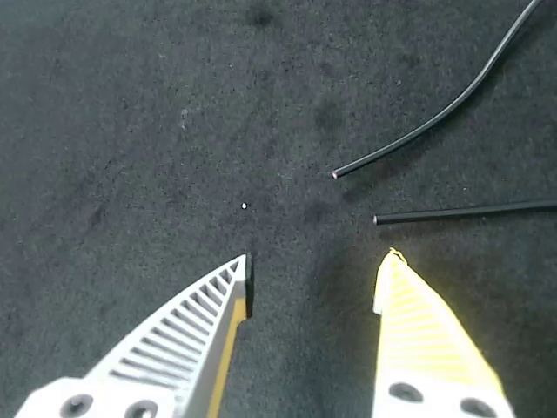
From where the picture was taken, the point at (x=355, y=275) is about 14.8 cm away.
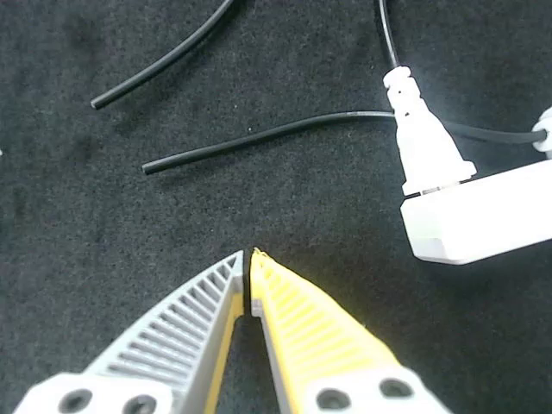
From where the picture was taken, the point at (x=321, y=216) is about 13.7 cm away.
